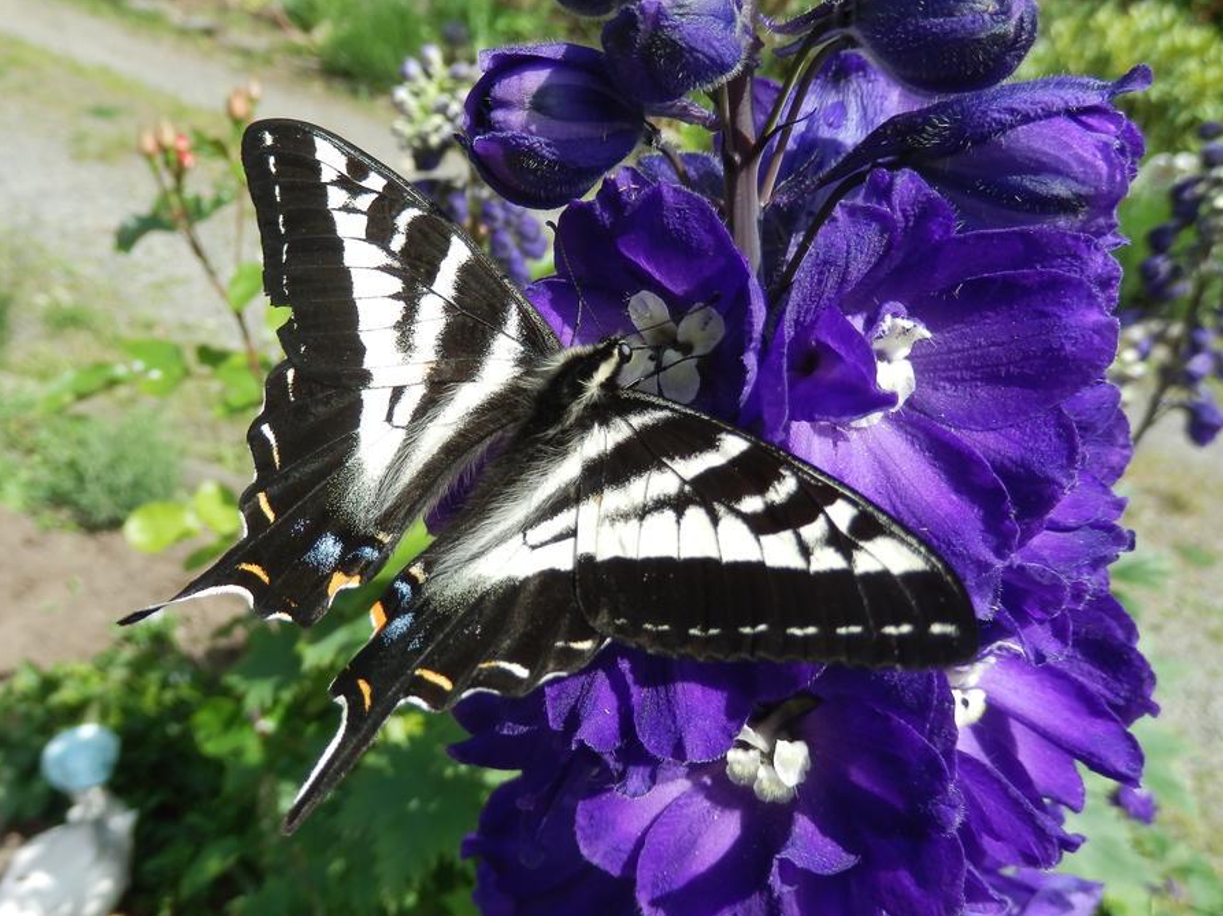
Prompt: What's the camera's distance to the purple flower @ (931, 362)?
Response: around 6.0 inches

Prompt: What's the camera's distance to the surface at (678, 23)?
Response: around 5.6 inches

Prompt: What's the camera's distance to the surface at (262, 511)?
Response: around 7.3 inches

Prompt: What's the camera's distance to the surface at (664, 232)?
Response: around 5.8 inches

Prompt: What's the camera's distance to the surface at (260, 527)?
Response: around 7.3 inches

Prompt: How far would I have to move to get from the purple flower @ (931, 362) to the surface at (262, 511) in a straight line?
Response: around 3.4 inches

